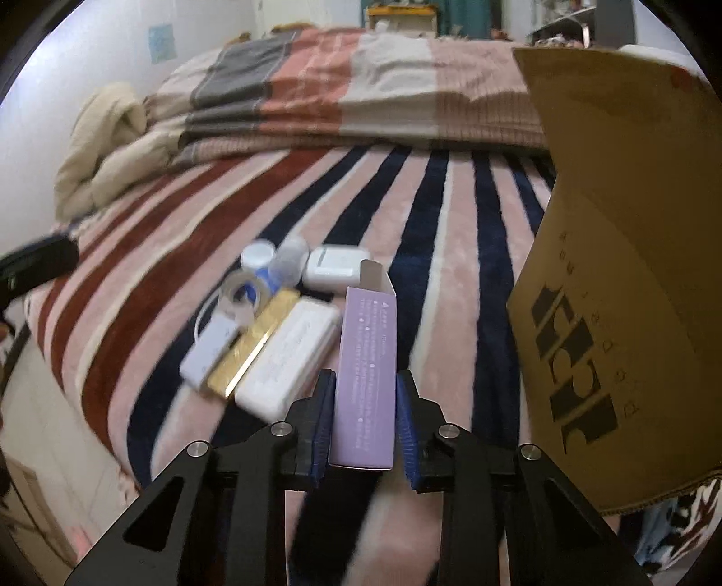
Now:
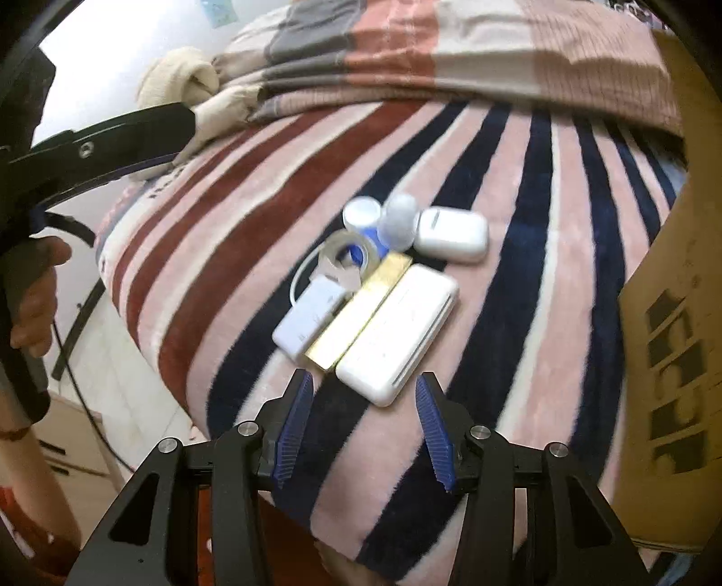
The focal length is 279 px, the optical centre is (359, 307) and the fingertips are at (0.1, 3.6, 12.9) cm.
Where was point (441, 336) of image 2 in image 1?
[328, 359]
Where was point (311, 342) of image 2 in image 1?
[212, 373]
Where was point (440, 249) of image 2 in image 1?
[326, 283]
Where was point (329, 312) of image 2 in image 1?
[226, 345]
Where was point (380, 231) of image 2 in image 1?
[271, 271]
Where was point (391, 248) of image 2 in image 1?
[280, 285]
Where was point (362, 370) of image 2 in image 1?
[257, 394]
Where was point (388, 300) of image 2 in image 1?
[278, 331]
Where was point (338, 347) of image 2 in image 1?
[235, 376]
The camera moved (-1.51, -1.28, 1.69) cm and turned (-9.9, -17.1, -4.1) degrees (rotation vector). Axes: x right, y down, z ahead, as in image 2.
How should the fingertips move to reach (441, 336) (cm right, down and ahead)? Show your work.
In image 1: (328, 359)
Lens distortion: too large to triangulate
Depth by eye ≈ 15.0 cm
Right of the camera = (x - centre x) · depth / focal length = (441 - 359) · 15.0 / 279 = 4.4 cm
Down from the camera = (y - centre y) · depth / focal length = (336 - 307) · 15.0 / 279 = 1.6 cm
Offset = (right, down, depth) - fingertips = (4.4, 1.6, 15.0) - (0.1, 3.6, 12.9) = (4.3, -2.0, 2.1) cm
Between the fingers? no
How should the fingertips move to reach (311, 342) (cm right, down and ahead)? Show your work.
In image 1: (212, 373)
Lens distortion: too large to triangulate
Depth by eye ≈ 15.5 cm
Right of the camera = (x - centre x) · depth / focal length = (311 - 359) · 15.5 / 279 = -2.7 cm
Down from the camera = (y - centre y) · depth / focal length = (342 - 307) · 15.5 / 279 = 1.9 cm
Offset = (right, down, depth) - fingertips = (-2.7, 1.9, 15.5) - (0.1, 3.6, 12.9) = (-2.8, -1.7, 2.6) cm
Between the fingers? no
